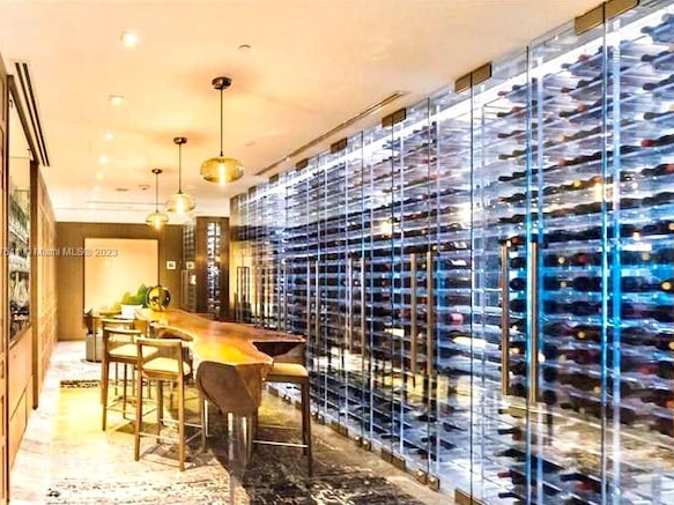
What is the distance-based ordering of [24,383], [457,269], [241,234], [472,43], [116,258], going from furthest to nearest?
[116,258] → [241,234] → [24,383] → [457,269] → [472,43]

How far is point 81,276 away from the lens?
41.9 feet

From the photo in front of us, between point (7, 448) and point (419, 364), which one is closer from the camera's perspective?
point (7, 448)

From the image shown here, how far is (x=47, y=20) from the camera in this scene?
299 cm

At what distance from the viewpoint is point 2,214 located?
367cm

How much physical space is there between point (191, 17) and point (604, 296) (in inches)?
91.7

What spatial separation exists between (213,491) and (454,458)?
1557 millimetres

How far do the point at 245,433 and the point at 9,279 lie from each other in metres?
1.86

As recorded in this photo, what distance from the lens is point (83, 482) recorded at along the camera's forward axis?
403 cm

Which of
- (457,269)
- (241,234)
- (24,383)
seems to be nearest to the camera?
(457,269)

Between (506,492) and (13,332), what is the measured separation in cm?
342

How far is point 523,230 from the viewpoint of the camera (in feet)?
11.2

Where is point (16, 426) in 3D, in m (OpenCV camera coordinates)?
(-2.39, 1.30, 4.65)

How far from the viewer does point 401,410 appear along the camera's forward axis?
466 centimetres

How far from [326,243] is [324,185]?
0.60 metres

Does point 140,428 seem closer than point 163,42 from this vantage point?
No

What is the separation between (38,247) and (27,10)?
170 inches

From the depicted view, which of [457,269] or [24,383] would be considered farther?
[24,383]

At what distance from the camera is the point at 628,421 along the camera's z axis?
8.99ft

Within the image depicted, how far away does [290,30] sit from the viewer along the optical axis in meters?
3.12

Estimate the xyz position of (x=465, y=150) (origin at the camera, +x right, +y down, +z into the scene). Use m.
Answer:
(0.82, -0.65, 3.98)

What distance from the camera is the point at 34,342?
20.1 ft

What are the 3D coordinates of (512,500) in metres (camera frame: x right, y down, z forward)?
(0.98, 1.39, 3.49)
